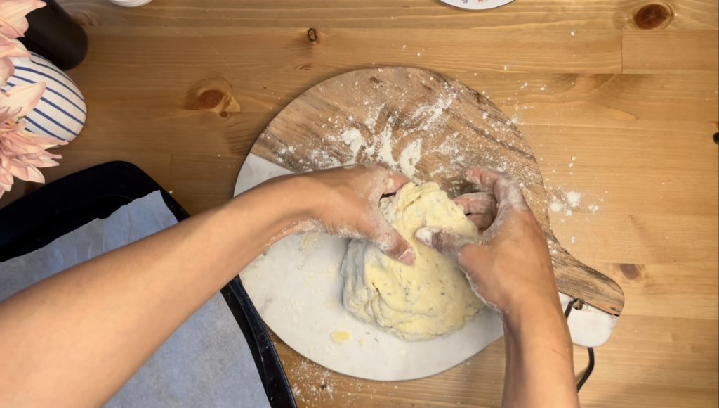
* **the wooden serving board near column 423, row 148 depth:** 626 millimeters.
* **distance between the wooden serving board near column 423, row 148 and the dough ball near column 414, row 285:** 136 millimeters.
* **distance camera to the dough ball near column 414, row 285:** 583 millimeters.
* **est. distance the round marble board near column 424, row 153 to the spot at column 687, row 305:** 296 millimeters.
* **deeper object, the spot at column 177, row 31 vs the spot at column 20, row 326:** The spot at column 177, row 31.
* **depth reading for the spot at column 687, row 305:** 623 millimeters.
* **3D distance between the spot at column 20, row 326 and the spot at column 347, row 250:** 293 millimeters.
* **the round marble board near column 424, row 153 observed depth:** 625 millimeters.
